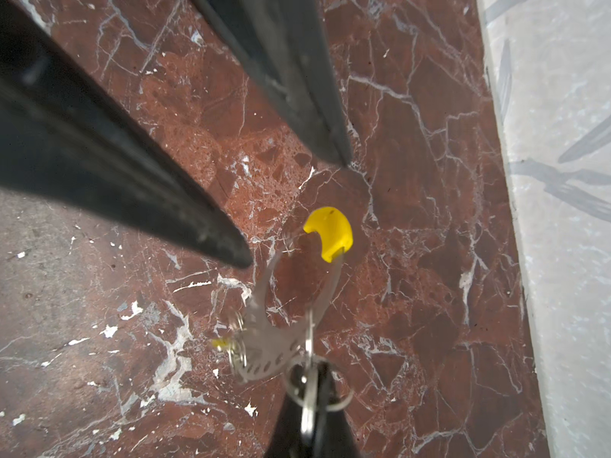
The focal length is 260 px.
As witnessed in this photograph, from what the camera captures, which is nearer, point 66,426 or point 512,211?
point 66,426

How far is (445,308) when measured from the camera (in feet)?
1.063

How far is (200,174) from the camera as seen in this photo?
237mm

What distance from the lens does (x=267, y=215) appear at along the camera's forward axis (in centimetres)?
25.6

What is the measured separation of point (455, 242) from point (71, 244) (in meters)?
0.399

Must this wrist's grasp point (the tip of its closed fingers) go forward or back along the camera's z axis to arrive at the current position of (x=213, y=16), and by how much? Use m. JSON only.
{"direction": "back", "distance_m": 0.033}

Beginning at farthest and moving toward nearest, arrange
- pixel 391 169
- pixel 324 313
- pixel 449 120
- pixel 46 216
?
1. pixel 449 120
2. pixel 391 169
3. pixel 324 313
4. pixel 46 216

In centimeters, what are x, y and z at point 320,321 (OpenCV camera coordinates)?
(1.6, 9.2, 27.3)

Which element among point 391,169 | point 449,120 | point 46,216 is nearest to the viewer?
point 46,216

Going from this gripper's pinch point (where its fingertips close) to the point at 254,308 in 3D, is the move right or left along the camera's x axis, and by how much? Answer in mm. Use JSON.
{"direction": "left", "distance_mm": 49}

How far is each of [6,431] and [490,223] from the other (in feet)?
1.722

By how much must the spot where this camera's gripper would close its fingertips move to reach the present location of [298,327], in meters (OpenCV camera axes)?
(-0.007, 0.045, 0.173)

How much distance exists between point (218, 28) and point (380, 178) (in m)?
0.257

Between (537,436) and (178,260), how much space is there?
0.549m

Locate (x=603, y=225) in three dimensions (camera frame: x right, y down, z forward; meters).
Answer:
(0.359, -0.004, 0.307)

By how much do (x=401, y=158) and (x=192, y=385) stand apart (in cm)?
31.0

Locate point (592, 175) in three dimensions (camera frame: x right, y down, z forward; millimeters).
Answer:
(345, -60, 307)

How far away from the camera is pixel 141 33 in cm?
22.3

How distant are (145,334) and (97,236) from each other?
87 mm

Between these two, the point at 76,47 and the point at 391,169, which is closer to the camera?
the point at 76,47

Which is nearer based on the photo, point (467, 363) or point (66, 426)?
point (66, 426)

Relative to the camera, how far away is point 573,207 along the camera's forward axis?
32.9 centimetres

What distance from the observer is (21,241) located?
198 millimetres

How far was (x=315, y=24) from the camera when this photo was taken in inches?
1.76

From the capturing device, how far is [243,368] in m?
0.248

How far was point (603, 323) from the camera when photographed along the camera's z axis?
327mm

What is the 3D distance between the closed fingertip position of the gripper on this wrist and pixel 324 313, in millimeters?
184
